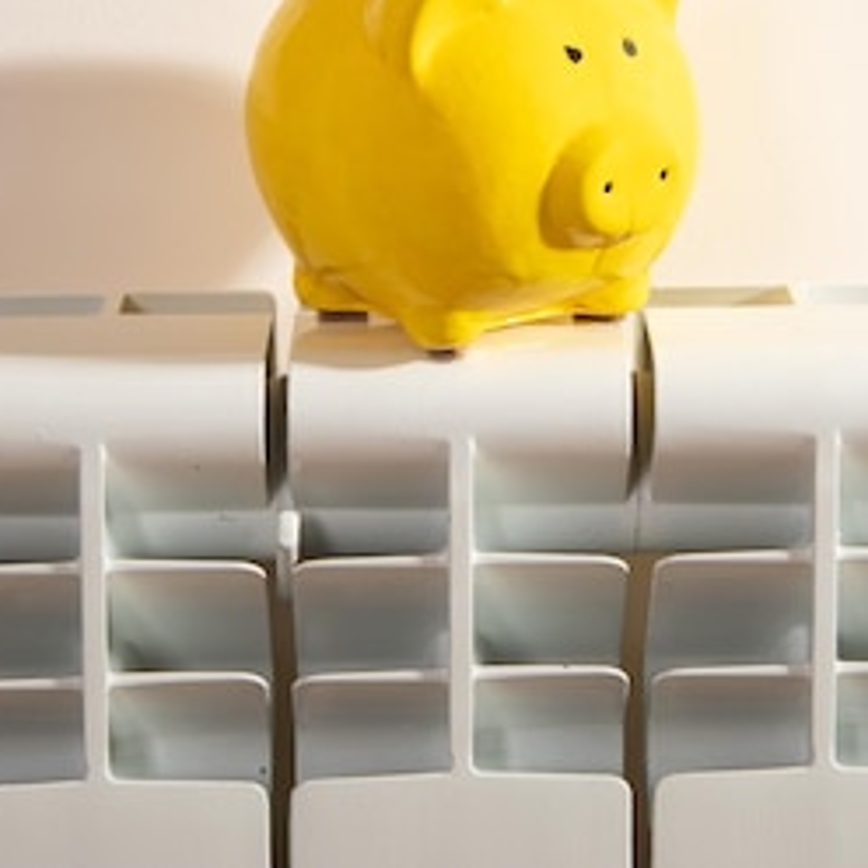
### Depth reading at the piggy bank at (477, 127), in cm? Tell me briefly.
Roughly 79.0 cm from the viewpoint.

